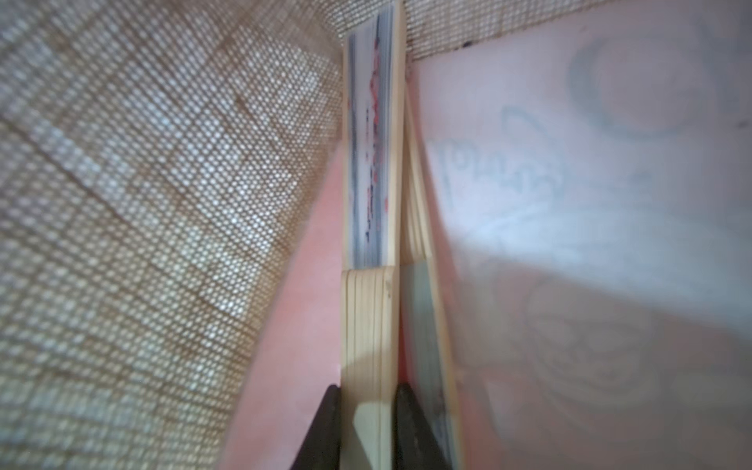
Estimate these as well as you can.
Distance from the claw tips to the fan at 368,325 is estimated at 2.2 cm.
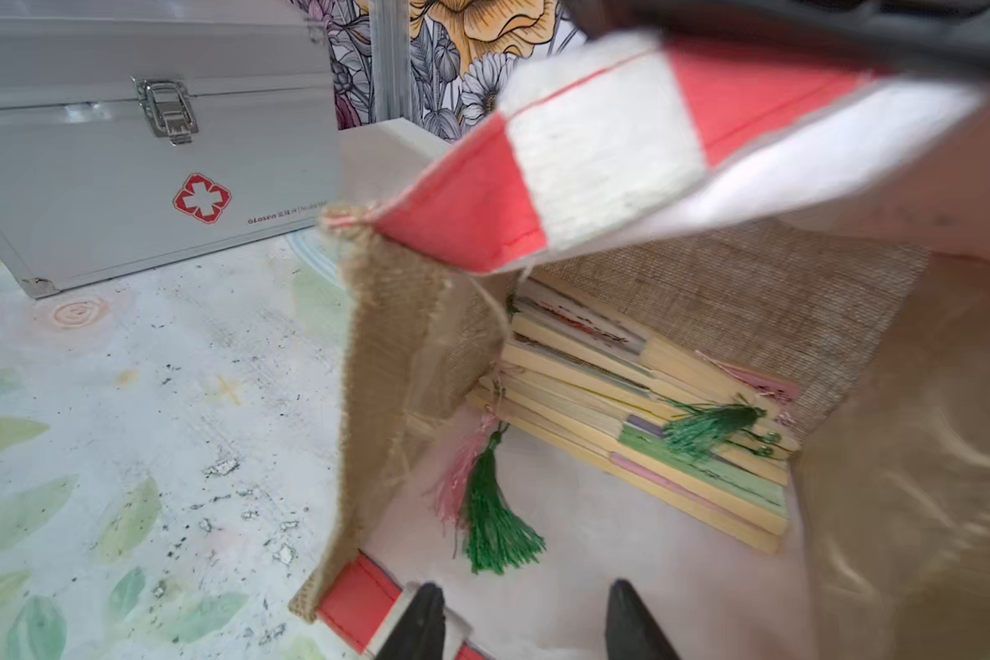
Distance from the claw tips to the folding fans at 638,422 is estimated at 22.0 cm.
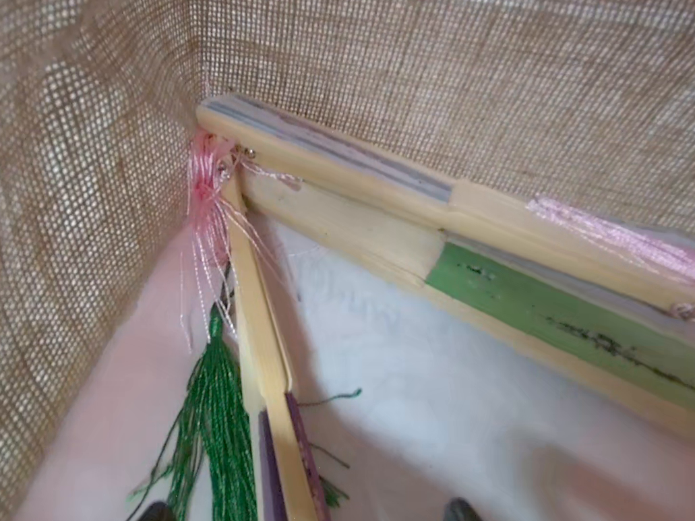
Distance from the claw tips to the green tassel at 226,453 is estimated at 7.0 cm.
